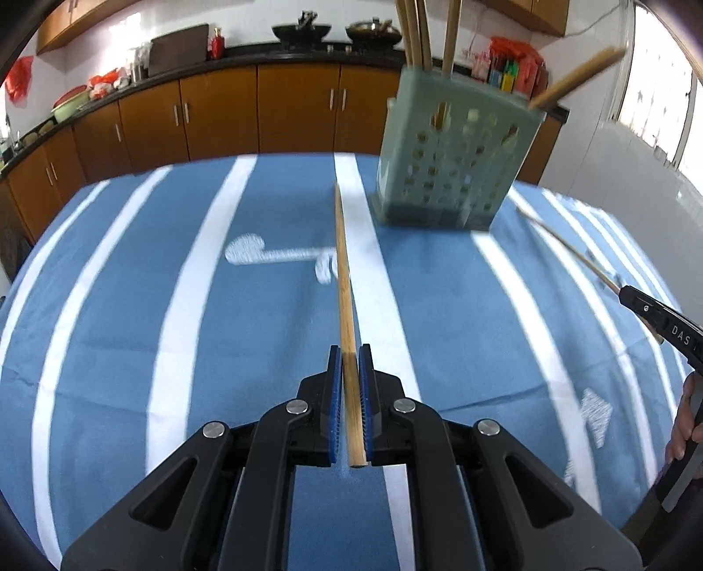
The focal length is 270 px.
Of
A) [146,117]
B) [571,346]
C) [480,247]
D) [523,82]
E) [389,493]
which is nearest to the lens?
[389,493]

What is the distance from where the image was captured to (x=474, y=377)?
0.152m

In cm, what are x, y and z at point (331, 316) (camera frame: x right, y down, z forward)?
(-1.2, 2.0, 17.3)

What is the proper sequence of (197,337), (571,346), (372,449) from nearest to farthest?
1. (372,449)
2. (197,337)
3. (571,346)

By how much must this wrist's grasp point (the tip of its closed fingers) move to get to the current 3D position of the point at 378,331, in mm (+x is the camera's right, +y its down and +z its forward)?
(17, -5, 39)

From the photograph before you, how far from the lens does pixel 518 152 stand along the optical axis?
0.188 metres

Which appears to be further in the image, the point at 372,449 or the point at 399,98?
the point at 399,98

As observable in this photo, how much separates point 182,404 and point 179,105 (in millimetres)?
1381

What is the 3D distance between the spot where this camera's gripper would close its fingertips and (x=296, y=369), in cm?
3.7

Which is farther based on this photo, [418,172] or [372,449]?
[418,172]

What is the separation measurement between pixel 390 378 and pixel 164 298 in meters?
0.166

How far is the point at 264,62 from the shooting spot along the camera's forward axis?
84.4 centimetres

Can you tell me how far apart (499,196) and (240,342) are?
257 millimetres

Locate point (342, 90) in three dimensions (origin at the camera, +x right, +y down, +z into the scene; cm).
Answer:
(-4.0, -90.7, 102.9)

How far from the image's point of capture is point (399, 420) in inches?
2.79

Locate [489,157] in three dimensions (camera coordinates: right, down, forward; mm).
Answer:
(120, -111, 194)

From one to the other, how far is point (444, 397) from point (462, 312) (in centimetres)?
6.9

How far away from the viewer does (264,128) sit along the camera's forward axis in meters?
1.099

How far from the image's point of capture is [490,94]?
0.480 ft

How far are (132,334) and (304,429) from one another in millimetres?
155

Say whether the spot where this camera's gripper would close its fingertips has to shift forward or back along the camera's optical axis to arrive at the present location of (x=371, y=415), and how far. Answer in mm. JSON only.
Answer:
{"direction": "back", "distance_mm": 59}

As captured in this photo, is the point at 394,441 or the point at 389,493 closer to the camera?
the point at 394,441

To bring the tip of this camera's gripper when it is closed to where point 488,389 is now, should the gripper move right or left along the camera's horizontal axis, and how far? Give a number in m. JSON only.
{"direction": "right", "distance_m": 0.087}

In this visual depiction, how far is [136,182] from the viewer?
0.268m

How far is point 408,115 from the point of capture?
16.6 cm

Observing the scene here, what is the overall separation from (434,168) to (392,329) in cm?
13.7

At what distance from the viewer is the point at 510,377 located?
153 mm
